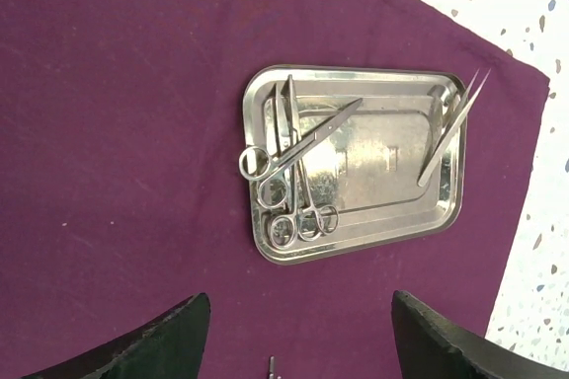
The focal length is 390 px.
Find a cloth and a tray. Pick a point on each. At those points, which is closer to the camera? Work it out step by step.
Cloth: pixel (125, 207), depth ≈ 27.7 cm
Tray: pixel (363, 171), depth ≈ 37.1 cm
Comparison: 27.7 < 37.1
Closer: cloth
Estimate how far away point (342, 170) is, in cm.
35.8
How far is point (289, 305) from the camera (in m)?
0.363
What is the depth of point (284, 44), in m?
0.307
